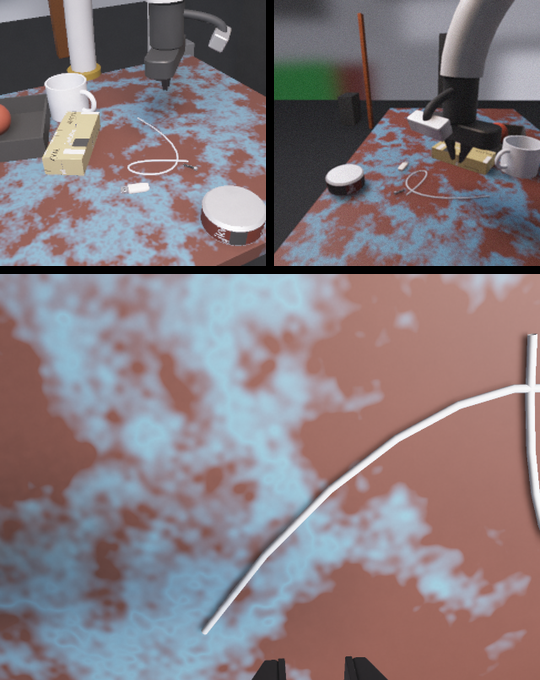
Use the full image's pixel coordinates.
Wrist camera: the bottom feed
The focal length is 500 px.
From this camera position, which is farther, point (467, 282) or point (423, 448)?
point (423, 448)

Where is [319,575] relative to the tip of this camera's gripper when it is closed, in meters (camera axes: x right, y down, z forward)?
(0.012, 0.000, 0.105)

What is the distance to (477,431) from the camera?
188 millimetres

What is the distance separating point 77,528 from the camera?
20.3 centimetres

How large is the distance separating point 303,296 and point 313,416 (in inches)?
1.67

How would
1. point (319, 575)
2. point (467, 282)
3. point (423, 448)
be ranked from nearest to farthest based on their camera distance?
point (467, 282) < point (423, 448) < point (319, 575)

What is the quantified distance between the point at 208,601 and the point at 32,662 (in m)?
0.09

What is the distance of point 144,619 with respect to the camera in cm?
22.1

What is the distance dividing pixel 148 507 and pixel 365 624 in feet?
0.36

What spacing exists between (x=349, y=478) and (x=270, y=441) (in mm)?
34

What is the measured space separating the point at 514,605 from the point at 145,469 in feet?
0.56

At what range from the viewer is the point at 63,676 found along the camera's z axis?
234mm

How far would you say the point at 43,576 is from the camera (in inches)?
8.34

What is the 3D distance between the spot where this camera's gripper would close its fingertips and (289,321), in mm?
116

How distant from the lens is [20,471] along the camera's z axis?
0.634 feet

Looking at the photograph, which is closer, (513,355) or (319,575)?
(513,355)

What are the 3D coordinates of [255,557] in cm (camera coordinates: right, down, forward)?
(-0.6, 3.4, 20.9)

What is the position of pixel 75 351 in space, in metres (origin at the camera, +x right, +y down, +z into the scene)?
(-0.069, -0.044, 0.175)

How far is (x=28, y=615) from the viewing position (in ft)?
0.72

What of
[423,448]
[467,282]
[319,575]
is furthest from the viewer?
[319,575]

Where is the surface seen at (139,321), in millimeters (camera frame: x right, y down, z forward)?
(-45, -54, 172)

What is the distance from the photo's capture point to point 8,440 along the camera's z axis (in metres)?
0.19

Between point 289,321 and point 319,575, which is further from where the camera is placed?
point 319,575

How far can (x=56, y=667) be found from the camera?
231 mm
